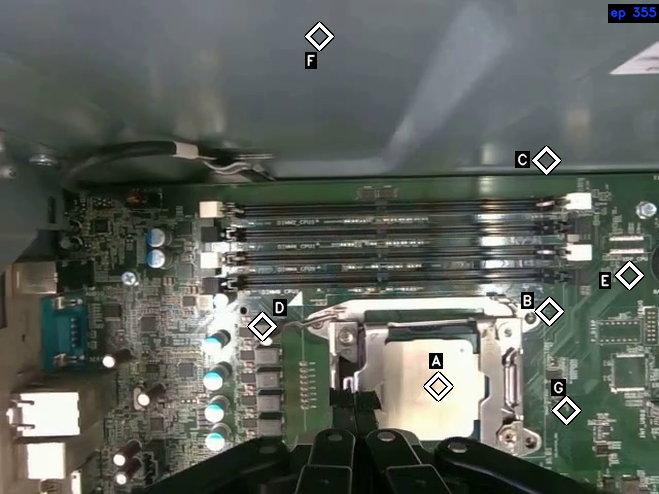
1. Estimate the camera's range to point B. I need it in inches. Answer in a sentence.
Point B sits 7.2 inches from the camera.
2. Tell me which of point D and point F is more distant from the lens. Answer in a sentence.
When point D and point F are compared by camera distance, the farther is point D.
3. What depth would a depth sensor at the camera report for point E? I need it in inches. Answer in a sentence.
Point E sits 7.2 inches from the camera.
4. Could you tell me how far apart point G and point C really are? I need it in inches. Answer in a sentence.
In the real scene, point G and point C are separated by 4.4 inches, point to point.
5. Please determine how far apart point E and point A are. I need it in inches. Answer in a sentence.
The estimated distance from point A to point E is 4.0 inches.
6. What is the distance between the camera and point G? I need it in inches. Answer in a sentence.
From where the picture was taken, point G is about 7.2 inches away.
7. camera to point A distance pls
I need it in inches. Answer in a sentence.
The camera is separated from point A by 6.9 inches.
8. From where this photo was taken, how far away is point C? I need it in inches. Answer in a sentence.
The distance from the camera to point C is 6.4 inches.
